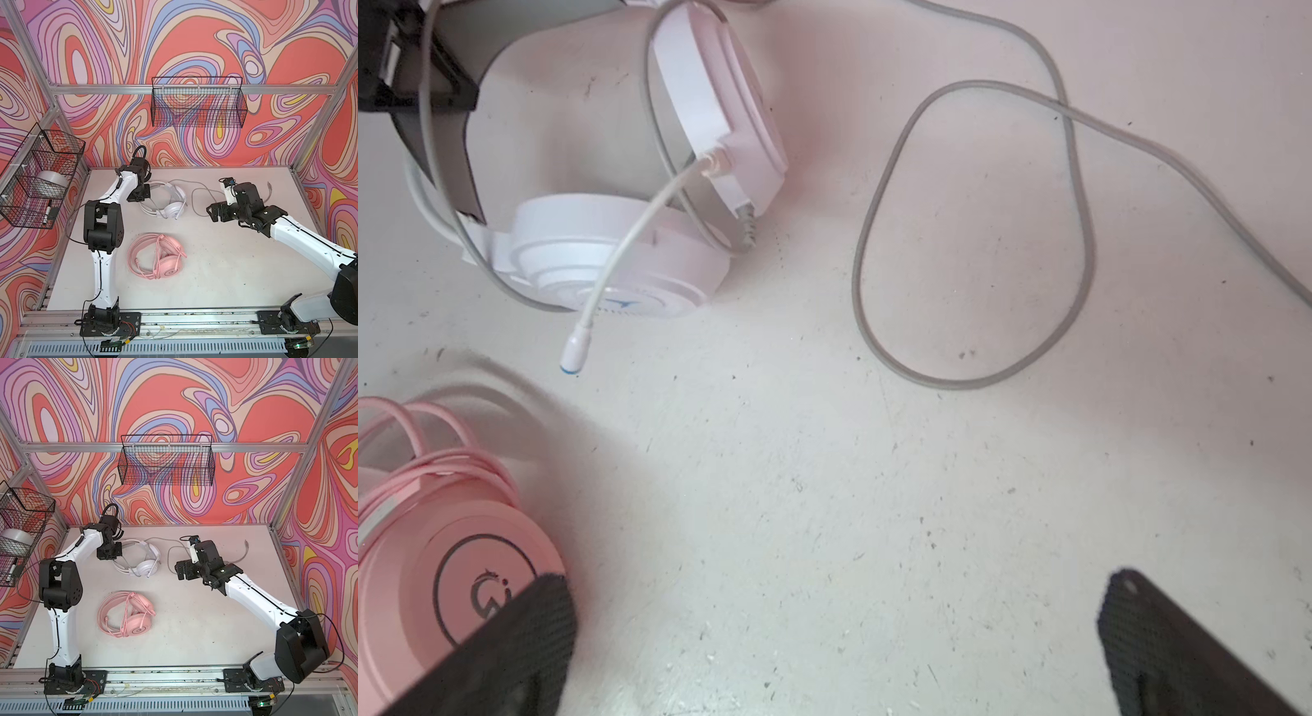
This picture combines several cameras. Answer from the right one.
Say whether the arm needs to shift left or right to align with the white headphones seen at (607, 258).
left
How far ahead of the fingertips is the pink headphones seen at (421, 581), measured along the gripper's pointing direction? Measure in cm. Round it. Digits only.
9
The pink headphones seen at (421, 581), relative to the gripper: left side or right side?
left
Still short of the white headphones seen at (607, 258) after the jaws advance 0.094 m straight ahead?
Yes.
